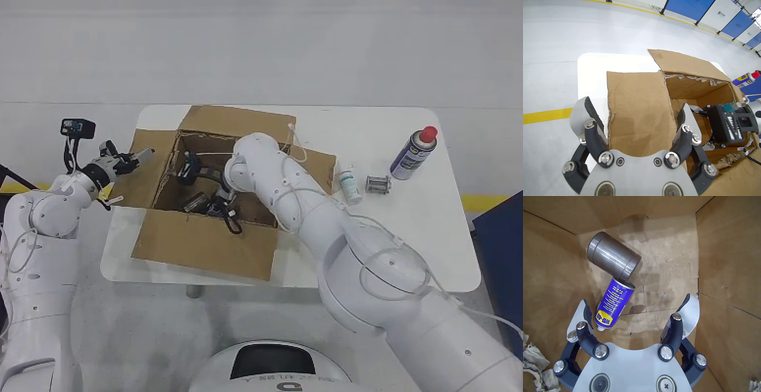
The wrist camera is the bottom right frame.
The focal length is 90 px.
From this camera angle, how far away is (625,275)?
12.8cm

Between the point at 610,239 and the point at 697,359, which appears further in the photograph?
the point at 610,239

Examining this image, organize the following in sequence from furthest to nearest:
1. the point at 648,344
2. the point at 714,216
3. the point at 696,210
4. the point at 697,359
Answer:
the point at 648,344, the point at 696,210, the point at 714,216, the point at 697,359

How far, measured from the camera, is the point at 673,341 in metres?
0.063

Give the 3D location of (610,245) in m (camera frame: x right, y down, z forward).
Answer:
(-0.033, -0.064, 0.121)

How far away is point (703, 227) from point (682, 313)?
0.149 meters

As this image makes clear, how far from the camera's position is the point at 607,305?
14.6 centimetres

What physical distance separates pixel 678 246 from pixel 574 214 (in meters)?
0.162

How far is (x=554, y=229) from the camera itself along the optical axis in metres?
0.115

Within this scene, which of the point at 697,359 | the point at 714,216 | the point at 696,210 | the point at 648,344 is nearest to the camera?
the point at 697,359

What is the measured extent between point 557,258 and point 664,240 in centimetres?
16.9

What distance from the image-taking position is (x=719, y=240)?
0.362 feet

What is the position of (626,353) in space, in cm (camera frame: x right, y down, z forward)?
(-0.5, 4.0, 5.9)

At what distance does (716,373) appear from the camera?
5.58 inches

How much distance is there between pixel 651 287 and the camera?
181 millimetres

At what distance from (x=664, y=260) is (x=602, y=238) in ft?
0.358

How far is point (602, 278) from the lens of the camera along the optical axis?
0.600 feet

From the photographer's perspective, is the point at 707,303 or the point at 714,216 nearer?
the point at 714,216

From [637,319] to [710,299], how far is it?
0.148m

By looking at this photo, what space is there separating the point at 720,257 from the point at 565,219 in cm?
21.7

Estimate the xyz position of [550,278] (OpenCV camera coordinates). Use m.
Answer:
(-0.101, -0.018, 0.107)

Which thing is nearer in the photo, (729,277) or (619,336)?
(729,277)

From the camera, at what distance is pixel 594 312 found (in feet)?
0.633
